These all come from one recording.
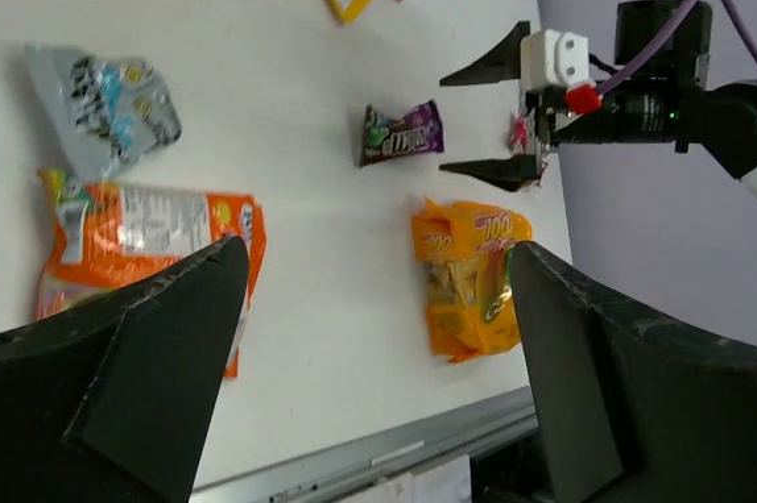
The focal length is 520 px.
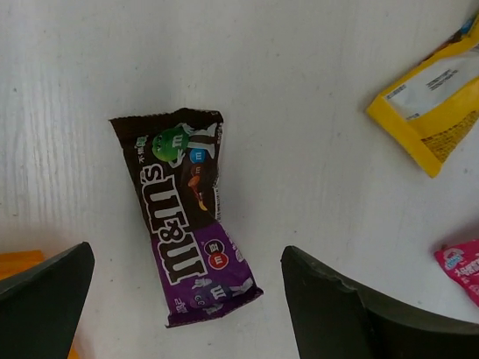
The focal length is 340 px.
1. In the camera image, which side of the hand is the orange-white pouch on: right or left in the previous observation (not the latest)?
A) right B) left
B
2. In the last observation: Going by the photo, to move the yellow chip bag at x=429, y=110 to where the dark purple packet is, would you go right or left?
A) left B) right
A
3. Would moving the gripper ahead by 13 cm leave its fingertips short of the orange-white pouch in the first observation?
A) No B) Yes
A
